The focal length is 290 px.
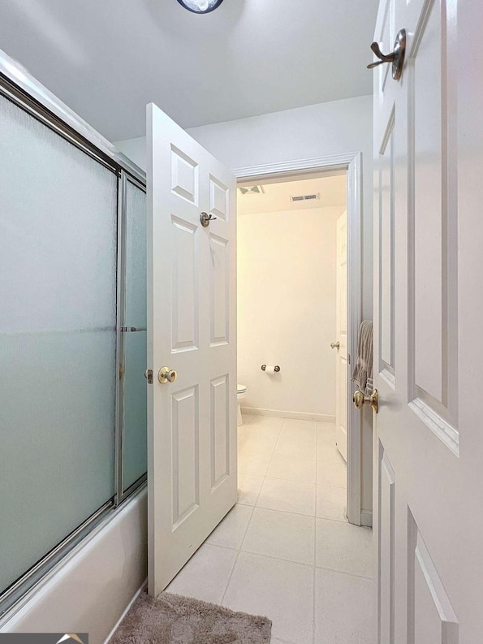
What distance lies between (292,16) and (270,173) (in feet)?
2.34

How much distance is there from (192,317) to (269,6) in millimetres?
1378

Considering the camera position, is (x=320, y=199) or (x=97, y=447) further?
(x=320, y=199)

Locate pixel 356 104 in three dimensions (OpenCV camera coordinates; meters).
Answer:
(0.69, -1.30, 1.74)

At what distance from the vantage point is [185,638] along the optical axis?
1.07 meters

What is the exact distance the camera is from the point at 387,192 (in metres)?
0.78

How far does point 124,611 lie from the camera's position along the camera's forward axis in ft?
3.83

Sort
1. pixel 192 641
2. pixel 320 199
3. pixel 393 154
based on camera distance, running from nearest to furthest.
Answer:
pixel 393 154, pixel 192 641, pixel 320 199

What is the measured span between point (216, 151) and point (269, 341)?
2.20 meters

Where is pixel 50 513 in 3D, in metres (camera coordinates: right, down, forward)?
(-0.65, 0.65, 1.02)

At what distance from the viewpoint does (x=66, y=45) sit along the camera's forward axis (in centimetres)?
144

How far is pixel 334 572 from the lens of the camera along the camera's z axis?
1.37 metres

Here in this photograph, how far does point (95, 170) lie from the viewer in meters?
1.23

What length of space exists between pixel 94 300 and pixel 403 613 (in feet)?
4.35

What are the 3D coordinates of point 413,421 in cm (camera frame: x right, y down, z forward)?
(32, 19, 55)

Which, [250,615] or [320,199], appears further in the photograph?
[320,199]

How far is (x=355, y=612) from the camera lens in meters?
1.18

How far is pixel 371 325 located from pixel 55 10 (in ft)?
6.83

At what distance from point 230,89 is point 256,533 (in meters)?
2.51

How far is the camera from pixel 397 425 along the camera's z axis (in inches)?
26.2

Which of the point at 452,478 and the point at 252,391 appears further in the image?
the point at 252,391

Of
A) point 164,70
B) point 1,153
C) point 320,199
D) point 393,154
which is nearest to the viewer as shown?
point 393,154

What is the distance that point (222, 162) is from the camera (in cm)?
199
